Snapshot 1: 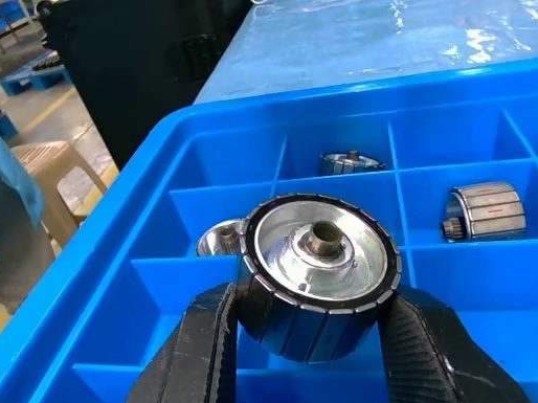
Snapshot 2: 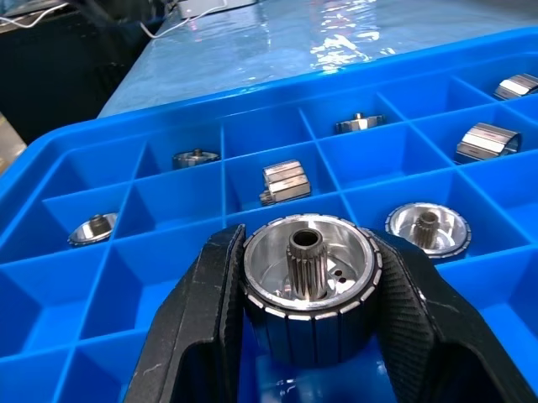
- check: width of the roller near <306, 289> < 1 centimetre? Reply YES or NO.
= NO
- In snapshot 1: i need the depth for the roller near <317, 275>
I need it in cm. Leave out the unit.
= 8.6
